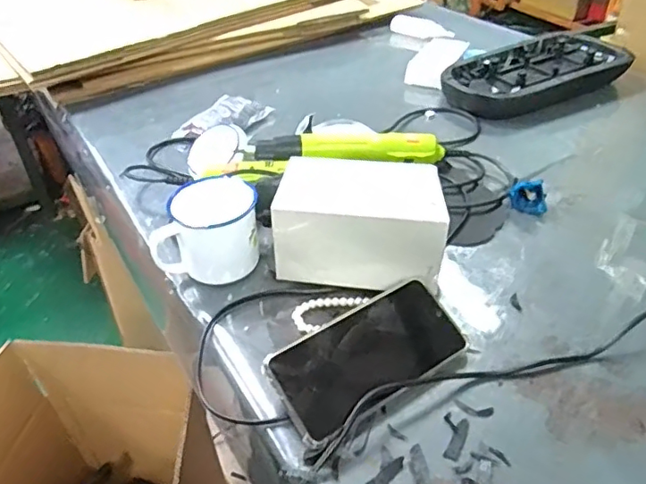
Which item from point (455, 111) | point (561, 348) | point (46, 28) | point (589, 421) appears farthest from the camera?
point (46, 28)

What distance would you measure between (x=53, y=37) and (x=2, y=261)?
0.82 m

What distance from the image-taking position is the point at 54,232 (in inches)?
77.06

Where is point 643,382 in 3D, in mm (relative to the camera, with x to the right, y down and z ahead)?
(259, 114, 472)

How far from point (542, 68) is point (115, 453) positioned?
40.09 inches

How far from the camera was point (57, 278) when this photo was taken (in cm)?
180.0

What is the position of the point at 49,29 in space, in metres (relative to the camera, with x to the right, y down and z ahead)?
(-0.747, -0.581, 1.472)

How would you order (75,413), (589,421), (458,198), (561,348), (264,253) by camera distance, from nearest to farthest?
1. (589,421)
2. (561,348)
3. (264,253)
4. (458,198)
5. (75,413)

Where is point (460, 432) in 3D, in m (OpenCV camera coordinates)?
(0.104, 0.145, 0.433)

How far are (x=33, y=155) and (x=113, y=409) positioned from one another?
1.38 meters

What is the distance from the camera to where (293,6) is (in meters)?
1.10

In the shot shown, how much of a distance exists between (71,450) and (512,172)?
873mm

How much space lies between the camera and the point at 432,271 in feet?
1.72

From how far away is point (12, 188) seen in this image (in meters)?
2.00

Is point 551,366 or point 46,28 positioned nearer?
point 551,366

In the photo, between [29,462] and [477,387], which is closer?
[477,387]

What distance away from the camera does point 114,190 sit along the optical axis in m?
0.72

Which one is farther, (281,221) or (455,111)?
(455,111)

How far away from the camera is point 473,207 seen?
65.1cm

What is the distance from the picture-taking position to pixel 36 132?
6.520ft

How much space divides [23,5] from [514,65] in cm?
135.8

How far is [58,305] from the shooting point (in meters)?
1.74

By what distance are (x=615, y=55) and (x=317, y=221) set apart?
646 mm
